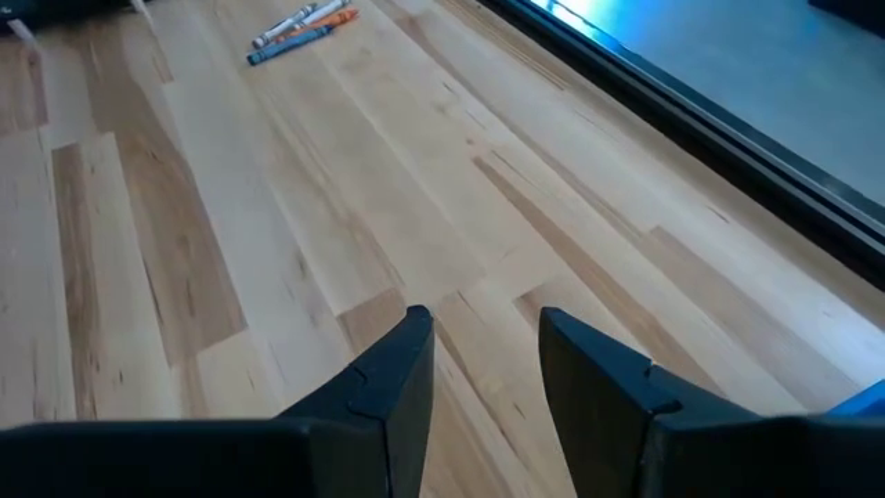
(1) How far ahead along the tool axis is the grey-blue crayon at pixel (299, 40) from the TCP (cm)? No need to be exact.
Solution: 37 centimetres
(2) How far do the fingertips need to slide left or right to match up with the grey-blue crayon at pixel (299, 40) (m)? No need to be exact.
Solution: left by 0.16 metres
